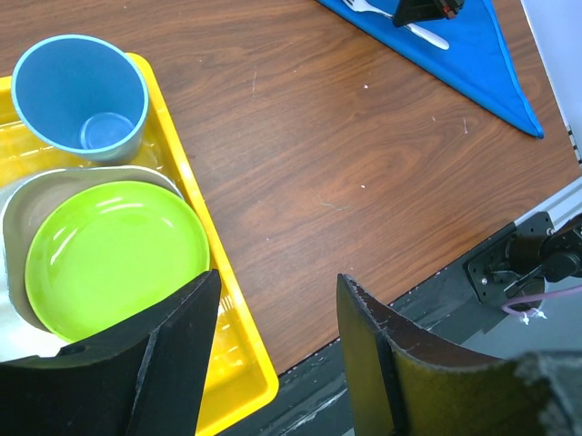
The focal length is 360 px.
**Question:** Tell me which of the surface at x=561, y=325 and the surface at x=258, y=115 is more distant from the lens.
**Answer:** the surface at x=561, y=325

**Question:** Let me know whether the surface at x=397, y=206 is farther from the camera than 44 in.
**Answer:** no

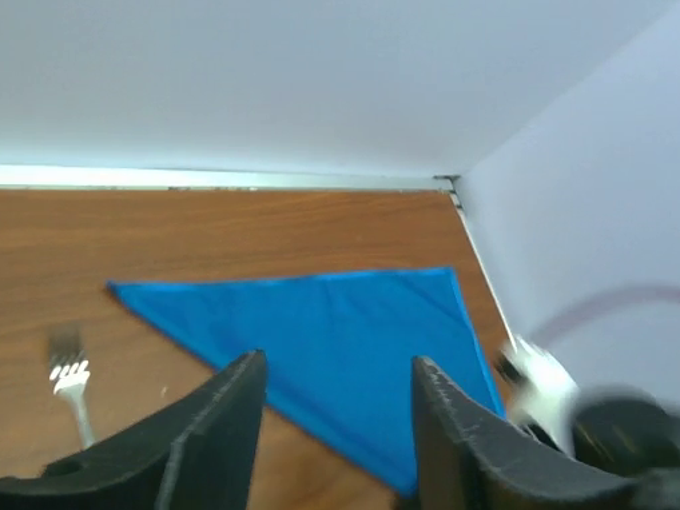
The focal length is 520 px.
**Question:** Tell me which of the surface at x=517, y=4 and the surface at x=386, y=244 is more distant from the lens.
**Answer:** the surface at x=386, y=244

**Question:** Let me know whether the surface at x=38, y=104 is farther from the camera than 38 in.
**Answer:** no

